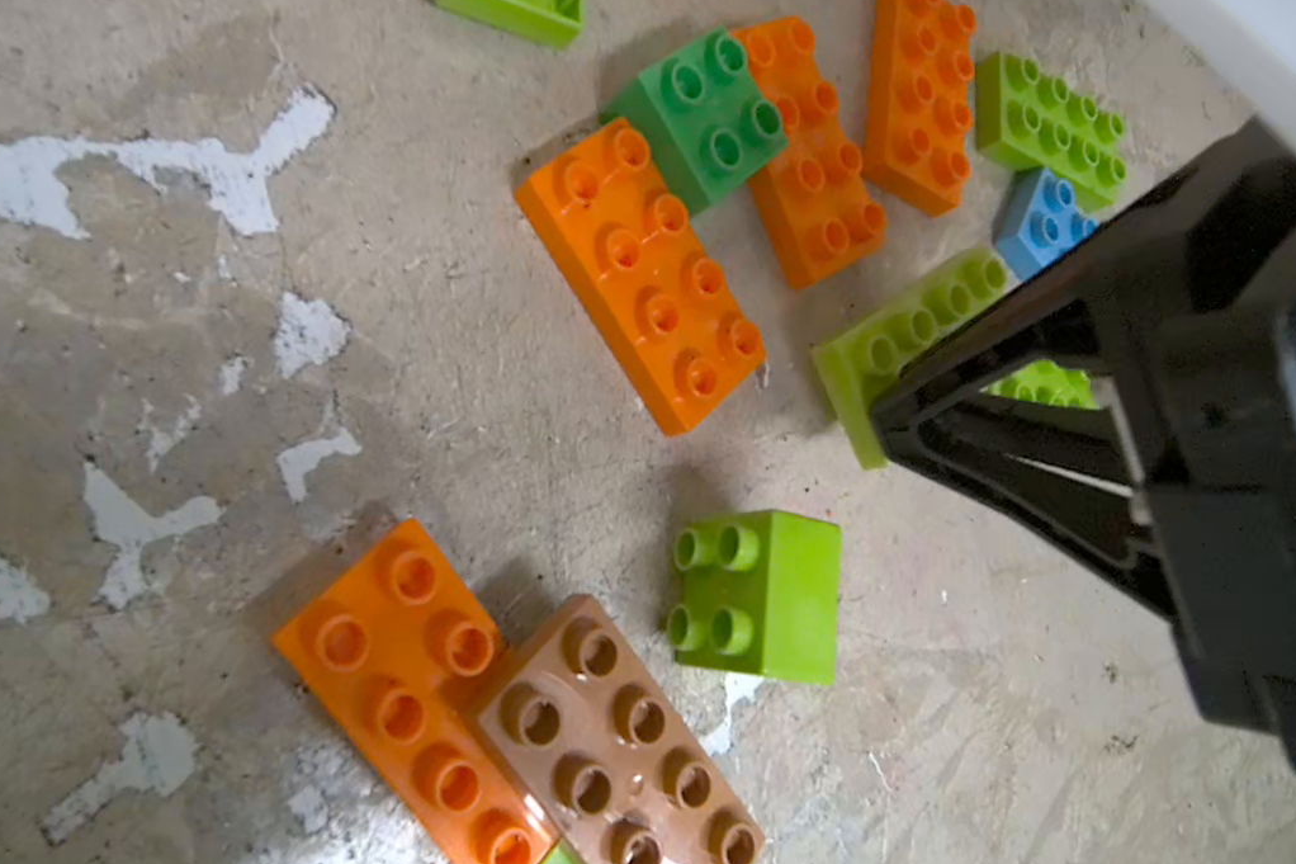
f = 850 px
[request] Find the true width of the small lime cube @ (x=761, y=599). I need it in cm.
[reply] ~3.5 cm.
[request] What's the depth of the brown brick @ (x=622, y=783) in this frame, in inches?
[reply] ~6.4 in.
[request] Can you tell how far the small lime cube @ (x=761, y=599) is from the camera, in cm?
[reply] ~17.2 cm.
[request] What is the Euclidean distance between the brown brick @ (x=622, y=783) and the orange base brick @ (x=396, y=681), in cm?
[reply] ~4.7 cm.
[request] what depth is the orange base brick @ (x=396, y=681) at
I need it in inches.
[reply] ~6.0 in.
